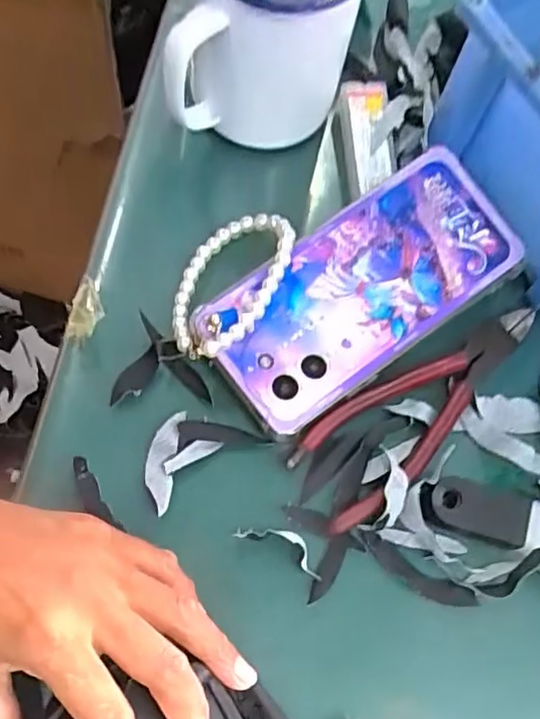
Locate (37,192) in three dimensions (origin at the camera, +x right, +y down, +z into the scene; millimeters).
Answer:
(-280, -178, 816)

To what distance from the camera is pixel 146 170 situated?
36.7cm

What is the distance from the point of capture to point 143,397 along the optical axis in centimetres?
31.0

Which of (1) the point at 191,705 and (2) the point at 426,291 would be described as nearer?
(1) the point at 191,705

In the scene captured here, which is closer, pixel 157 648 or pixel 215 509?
pixel 157 648

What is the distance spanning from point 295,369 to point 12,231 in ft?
2.247

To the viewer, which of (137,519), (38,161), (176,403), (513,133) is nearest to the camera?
(137,519)

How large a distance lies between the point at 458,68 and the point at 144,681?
0.326 meters

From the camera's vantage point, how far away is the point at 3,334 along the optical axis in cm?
98.0

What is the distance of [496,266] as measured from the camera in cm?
35.1

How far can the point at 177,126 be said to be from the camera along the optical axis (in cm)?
36.5

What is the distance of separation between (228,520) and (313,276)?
130mm

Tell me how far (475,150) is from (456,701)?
28.4cm

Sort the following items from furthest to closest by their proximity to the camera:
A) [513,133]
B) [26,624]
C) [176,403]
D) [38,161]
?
[38,161], [513,133], [176,403], [26,624]

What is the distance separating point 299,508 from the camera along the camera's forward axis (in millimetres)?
293

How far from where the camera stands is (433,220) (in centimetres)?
35.7

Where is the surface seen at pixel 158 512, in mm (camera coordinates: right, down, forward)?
(-53, 75, 283)

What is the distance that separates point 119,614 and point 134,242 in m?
0.216

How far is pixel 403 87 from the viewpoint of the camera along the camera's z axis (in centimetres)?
40.4

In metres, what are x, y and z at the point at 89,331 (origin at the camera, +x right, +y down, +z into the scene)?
(-0.091, -0.008, 0.320)

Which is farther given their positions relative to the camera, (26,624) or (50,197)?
(50,197)

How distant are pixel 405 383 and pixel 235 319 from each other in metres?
0.092

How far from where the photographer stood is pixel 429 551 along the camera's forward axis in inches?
11.54
